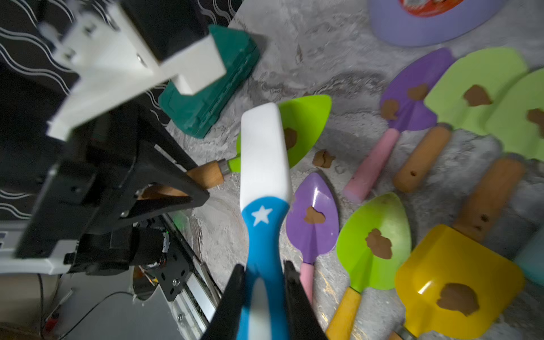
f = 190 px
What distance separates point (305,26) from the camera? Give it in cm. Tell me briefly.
Somewhere near 39.5 cm.
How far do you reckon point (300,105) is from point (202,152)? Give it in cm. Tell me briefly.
Around 30.3 cm, point to point.
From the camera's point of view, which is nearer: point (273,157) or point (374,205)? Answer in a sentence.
It looks like point (273,157) is nearer.
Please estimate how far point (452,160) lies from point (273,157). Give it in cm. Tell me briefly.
Straight line: 22.7 cm.
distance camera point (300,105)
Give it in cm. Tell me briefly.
18.1 cm from the camera.
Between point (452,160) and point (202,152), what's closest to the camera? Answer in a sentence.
Point (452,160) is nearer the lens.
